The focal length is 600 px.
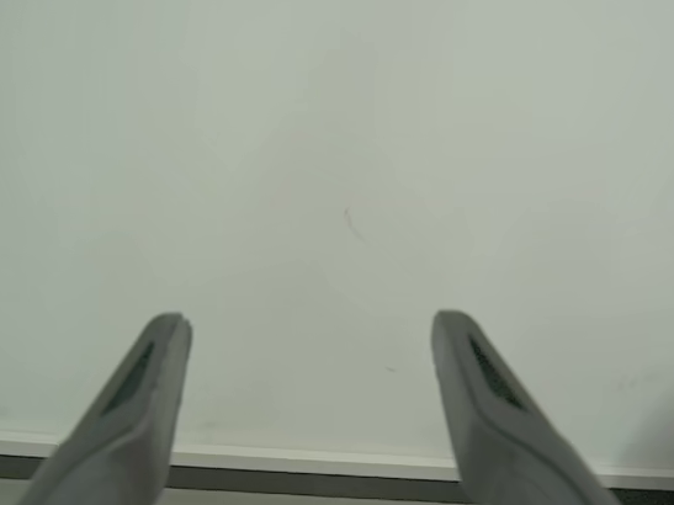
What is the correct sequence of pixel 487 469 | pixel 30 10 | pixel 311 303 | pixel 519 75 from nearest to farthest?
pixel 487 469 → pixel 30 10 → pixel 519 75 → pixel 311 303

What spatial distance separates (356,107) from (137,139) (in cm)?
20.2

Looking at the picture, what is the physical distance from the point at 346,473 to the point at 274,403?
0.440 feet

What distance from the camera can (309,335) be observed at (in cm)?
64.7

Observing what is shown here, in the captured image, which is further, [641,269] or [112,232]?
[641,269]

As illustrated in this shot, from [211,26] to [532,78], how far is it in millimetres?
288

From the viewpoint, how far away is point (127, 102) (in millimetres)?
529

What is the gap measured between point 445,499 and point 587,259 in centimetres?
35.3

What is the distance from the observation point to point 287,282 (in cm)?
61.9

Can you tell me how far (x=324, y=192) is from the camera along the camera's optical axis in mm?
581

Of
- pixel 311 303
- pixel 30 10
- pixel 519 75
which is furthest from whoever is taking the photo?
pixel 311 303

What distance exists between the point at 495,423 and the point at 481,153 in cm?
52.8

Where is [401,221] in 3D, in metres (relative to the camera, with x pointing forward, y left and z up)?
(0.601, -0.063, 0.031)

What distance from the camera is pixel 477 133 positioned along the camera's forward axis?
572 mm

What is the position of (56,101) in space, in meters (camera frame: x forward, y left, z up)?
(0.522, 0.251, 0.135)

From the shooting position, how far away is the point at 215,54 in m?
0.52

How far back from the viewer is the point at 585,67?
0.56m

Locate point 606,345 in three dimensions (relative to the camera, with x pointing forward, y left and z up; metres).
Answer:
(0.690, -0.304, -0.106)

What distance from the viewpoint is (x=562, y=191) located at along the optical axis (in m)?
0.60

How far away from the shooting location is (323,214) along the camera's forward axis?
0.59 m

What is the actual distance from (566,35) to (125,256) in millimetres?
458

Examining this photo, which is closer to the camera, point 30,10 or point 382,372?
point 30,10

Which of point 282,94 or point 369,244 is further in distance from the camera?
point 369,244
